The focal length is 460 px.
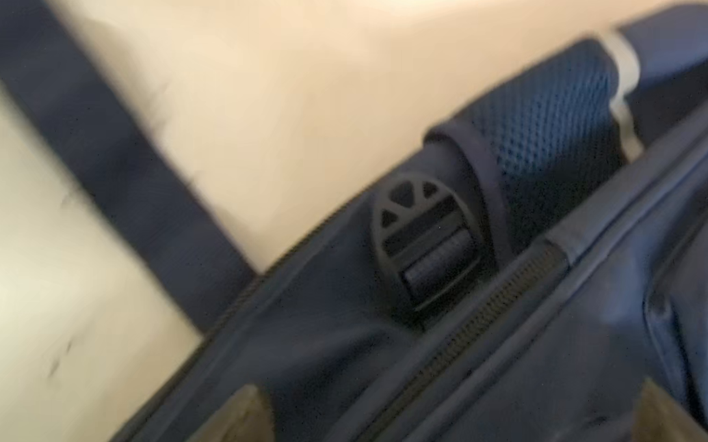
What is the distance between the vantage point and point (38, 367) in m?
0.161

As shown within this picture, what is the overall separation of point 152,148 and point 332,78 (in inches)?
2.45

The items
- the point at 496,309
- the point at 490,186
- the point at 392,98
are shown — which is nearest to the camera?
the point at 496,309

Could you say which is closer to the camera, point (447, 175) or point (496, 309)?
point (496, 309)

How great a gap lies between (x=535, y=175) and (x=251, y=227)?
0.101m

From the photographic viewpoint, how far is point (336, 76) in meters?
0.173

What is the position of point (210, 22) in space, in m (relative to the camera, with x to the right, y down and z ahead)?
(-0.048, -0.065, 0.165)

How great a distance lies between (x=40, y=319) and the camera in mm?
160

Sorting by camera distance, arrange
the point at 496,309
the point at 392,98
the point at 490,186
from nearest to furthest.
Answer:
1. the point at 496,309
2. the point at 490,186
3. the point at 392,98

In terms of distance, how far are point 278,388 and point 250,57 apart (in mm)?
102

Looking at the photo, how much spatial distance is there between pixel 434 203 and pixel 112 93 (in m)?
0.107

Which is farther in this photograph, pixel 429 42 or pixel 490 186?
pixel 429 42

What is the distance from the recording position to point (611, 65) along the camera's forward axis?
160 mm

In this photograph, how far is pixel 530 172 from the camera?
0.155m

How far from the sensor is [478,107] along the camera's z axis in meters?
0.155

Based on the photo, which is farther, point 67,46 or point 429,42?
point 429,42

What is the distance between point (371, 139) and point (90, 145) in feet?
0.287

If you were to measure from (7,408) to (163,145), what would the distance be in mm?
78

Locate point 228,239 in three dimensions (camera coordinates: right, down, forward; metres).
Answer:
(-0.039, 0.004, 0.169)

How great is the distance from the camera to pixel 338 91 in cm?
17.4

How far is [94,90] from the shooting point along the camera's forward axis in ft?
0.525

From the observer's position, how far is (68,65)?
0.158m

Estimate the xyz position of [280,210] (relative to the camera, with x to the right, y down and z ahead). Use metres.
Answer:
(-0.024, -0.005, 0.171)
